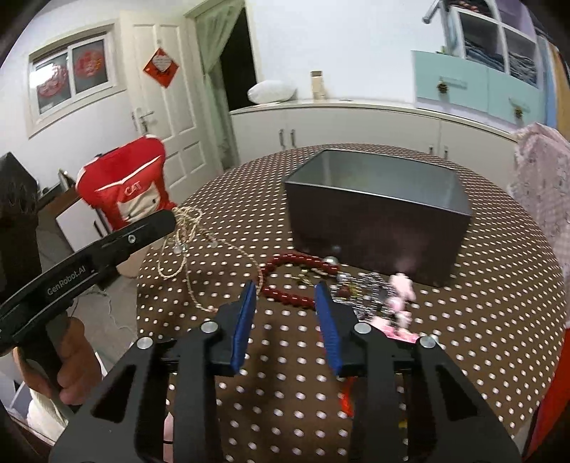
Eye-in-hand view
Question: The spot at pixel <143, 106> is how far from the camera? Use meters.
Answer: Approx. 1.244m

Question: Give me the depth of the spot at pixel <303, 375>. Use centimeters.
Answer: Approx. 10.9cm

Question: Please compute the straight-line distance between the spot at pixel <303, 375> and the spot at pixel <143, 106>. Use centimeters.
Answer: Approx. 191.3cm

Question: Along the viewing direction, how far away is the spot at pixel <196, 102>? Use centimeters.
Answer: Approx. 181.1cm

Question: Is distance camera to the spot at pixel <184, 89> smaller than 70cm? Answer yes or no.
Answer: No

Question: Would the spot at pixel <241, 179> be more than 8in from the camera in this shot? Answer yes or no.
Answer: Yes

